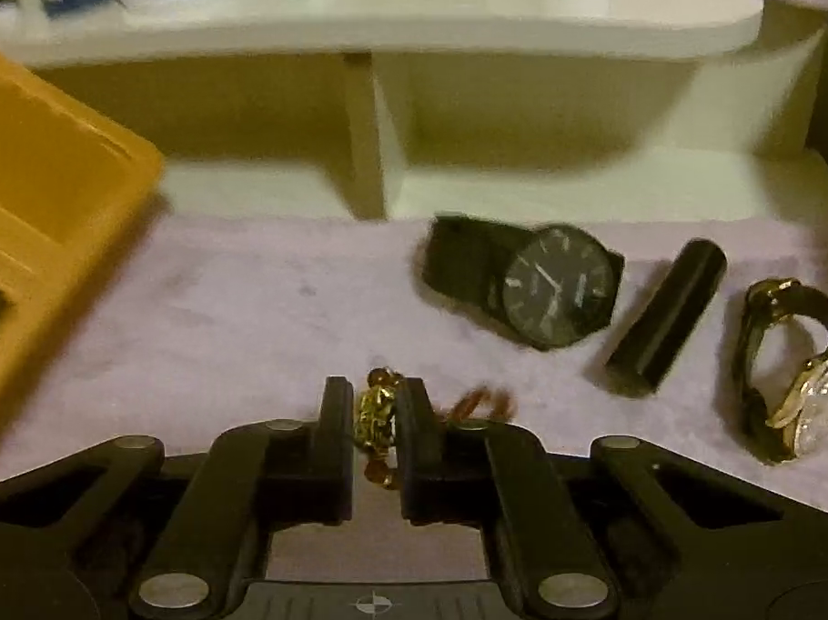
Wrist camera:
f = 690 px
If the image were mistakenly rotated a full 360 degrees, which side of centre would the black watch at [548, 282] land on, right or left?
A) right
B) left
A
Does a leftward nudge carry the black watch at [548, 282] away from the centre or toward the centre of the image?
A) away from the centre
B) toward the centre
B
